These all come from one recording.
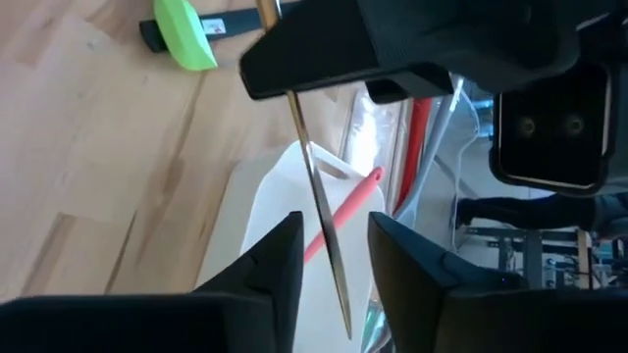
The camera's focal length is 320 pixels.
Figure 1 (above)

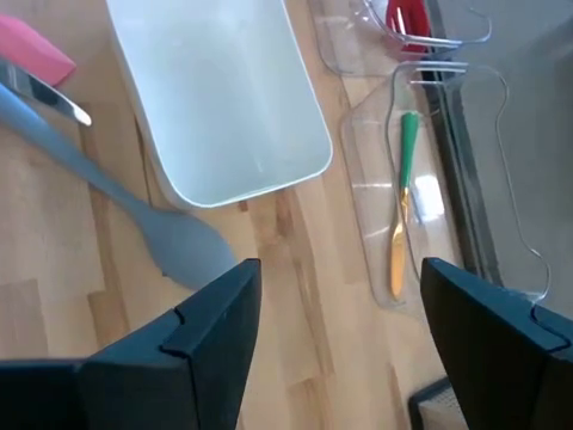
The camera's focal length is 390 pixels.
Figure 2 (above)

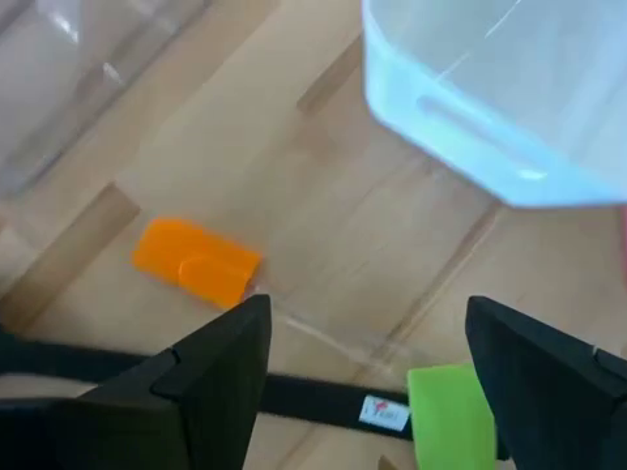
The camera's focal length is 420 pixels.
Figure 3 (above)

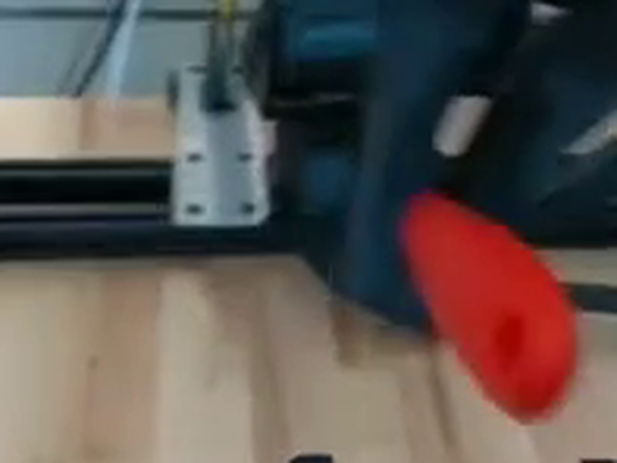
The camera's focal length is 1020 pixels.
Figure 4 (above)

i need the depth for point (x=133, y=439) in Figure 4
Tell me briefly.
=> 18.2 inches.
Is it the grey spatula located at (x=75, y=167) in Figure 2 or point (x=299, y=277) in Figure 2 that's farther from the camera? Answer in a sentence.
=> Point (x=299, y=277) in Figure 2 lies farther out.
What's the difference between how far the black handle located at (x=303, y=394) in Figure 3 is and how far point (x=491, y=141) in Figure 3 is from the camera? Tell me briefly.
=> Around 1.8 inches deeper.
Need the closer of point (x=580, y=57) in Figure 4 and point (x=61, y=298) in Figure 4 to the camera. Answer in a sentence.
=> Point (x=580, y=57) in Figure 4 is closest.
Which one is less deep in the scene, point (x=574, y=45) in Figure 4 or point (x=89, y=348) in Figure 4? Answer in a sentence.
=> Point (x=574, y=45) in Figure 4 is nearer.
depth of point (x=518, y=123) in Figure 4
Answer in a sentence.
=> The depth is 7.5 inches.
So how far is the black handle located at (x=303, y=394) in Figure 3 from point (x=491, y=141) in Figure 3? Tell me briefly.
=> Straight line: 5.8 inches.
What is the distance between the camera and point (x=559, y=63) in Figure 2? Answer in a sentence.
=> Its depth is about 86.3 inches.
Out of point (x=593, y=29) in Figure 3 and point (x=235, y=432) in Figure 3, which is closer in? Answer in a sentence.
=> Point (x=235, y=432) in Figure 3 is nearer the lens.
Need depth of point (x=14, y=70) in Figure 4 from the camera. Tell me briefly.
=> Looks like 100.2 inches.
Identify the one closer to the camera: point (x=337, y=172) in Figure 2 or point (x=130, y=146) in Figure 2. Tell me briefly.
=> point (x=130, y=146) in Figure 2
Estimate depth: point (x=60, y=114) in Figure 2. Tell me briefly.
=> Roughly 12.7 inches.
